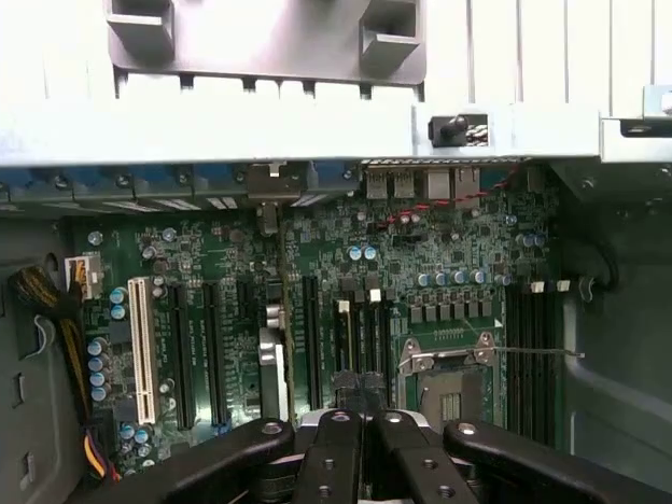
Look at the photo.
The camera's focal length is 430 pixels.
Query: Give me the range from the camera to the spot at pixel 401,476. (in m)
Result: 0.082 m
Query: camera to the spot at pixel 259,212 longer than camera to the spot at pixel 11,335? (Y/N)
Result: Y
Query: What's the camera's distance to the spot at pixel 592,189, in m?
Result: 0.233 m
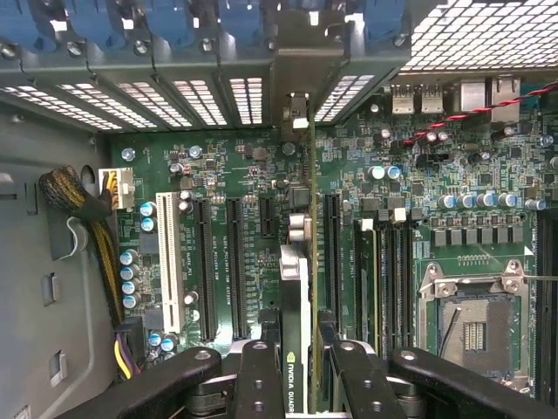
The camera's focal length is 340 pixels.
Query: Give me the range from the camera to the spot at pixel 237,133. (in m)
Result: 0.217 m
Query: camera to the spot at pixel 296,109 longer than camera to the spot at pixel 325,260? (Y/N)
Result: N
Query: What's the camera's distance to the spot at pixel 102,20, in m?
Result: 0.094 m
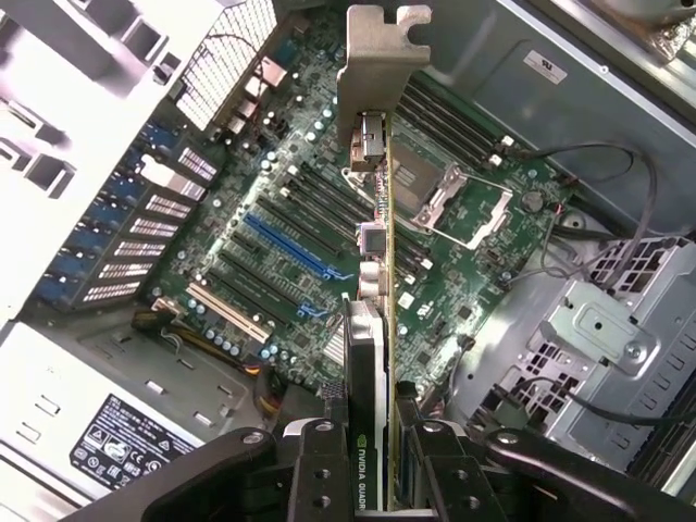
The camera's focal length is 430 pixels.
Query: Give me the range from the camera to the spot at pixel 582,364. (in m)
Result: 0.350 m
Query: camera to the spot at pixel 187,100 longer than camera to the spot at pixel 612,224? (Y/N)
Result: N
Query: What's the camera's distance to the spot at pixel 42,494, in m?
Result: 0.429 m
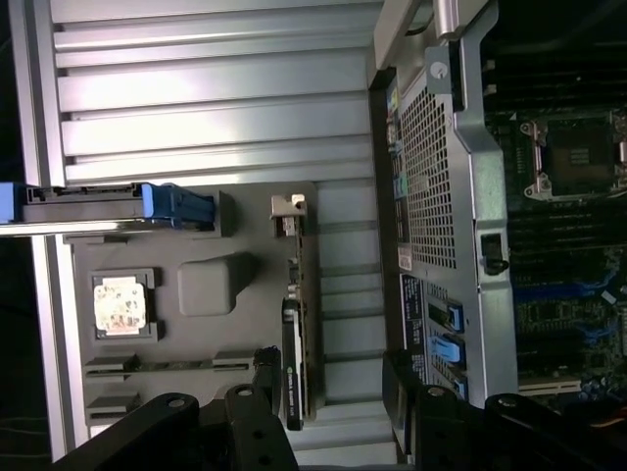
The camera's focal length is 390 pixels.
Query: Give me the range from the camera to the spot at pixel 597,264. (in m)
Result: 0.338 m
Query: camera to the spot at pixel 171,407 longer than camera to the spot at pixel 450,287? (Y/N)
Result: N
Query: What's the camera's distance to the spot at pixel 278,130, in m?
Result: 0.350 m
